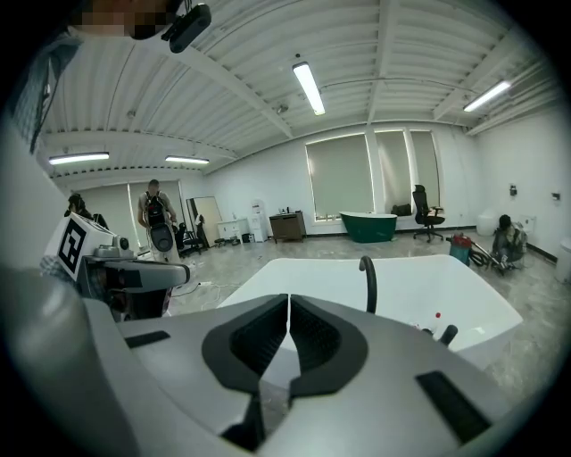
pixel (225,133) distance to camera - 2.96 meters
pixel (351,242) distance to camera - 3.30 meters
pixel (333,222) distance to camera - 3.97 meters
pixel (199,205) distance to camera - 4.80 meters
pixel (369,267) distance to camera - 0.37 meters
